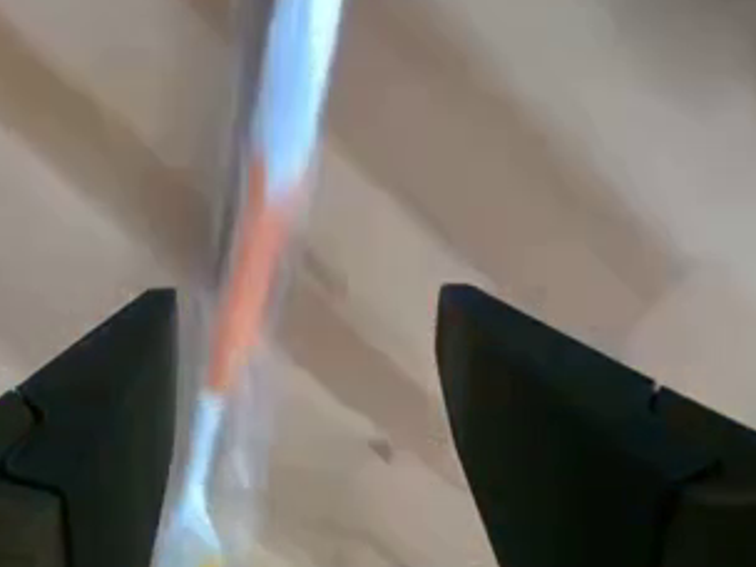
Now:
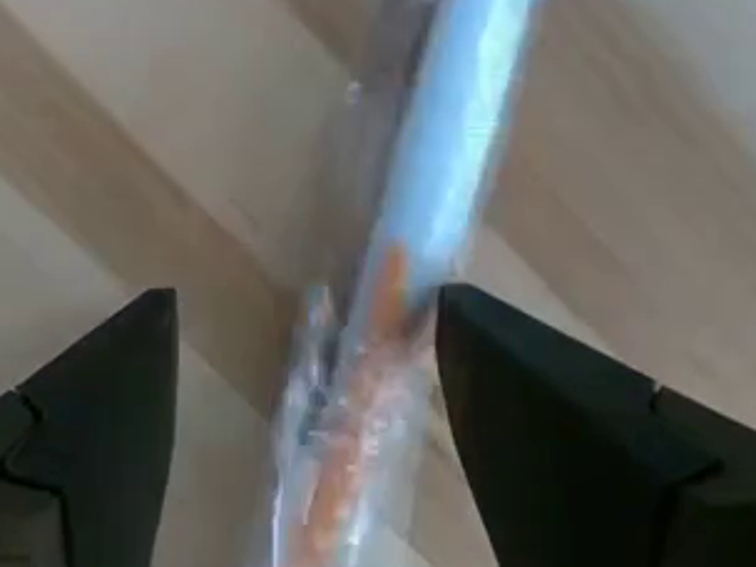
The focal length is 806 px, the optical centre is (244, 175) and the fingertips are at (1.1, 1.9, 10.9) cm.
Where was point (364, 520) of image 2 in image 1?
[260, 343]
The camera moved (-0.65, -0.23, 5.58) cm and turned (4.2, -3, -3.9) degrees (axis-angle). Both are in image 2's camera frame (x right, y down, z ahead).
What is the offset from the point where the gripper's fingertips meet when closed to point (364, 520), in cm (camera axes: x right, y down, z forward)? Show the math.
In image 1: (260, 343)
Lens distortion: small
Without the rotation = (260, 343) rotated by (-4.2, 3, 3.9) degrees = (289, 408)
Disparity in y = 408 - 520 = -112 px
Pixels from centre = 408 - 175 = 233 px
Depth = (focal length * move down - pixels from centre * move ahead) / disparity = (806 * (-0.23) - 233 * 5.58) / (-112) = (-185.38 - 1300.14) / (-112) = -1485.52 / (-112) = 13.3 cm
Right of the camera = (x - centre x) * depth / focal length = (364 - 244) * 13.3 / 806 = 2.0 cm
Down from the camera = (y - centre y) * depth / focal length = (520 - 175) * 13.3 / 806 = 5.7 cm
From the fingertips = (right, down, depth) - fingertips = (2.0, 5.7, 13.3) - (1.1, 1.9, 10.9) = (0.9, 3.8, 2.4) cm
Between the fingers? no
